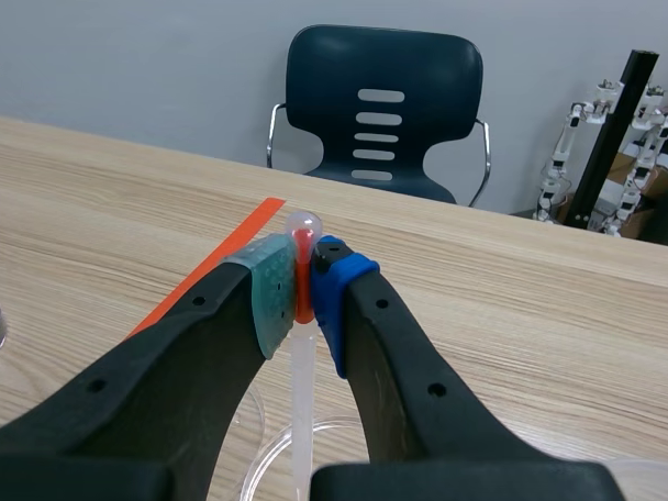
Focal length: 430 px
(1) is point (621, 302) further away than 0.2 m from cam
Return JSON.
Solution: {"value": true}
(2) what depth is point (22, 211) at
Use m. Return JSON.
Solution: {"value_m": 0.390}
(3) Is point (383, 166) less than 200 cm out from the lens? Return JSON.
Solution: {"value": true}
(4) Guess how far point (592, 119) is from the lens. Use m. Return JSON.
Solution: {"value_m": 1.384}
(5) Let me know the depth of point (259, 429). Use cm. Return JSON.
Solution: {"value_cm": 23.1}
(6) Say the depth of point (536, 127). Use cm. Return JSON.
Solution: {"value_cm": 144.3}
